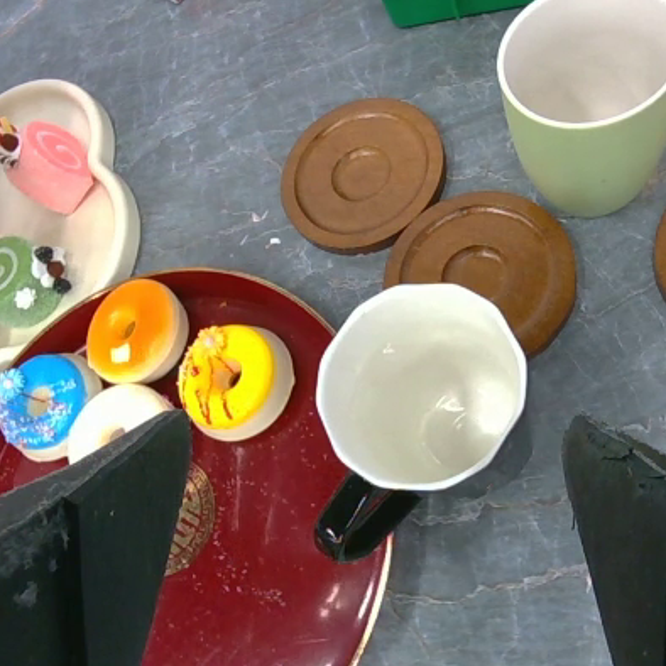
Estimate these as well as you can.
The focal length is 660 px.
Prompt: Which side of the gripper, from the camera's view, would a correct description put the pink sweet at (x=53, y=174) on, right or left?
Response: left

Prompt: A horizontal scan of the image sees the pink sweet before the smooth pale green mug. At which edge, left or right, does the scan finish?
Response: right

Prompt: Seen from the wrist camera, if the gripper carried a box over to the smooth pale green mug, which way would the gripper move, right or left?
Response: right

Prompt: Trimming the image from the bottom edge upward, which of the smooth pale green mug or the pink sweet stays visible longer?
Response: the smooth pale green mug

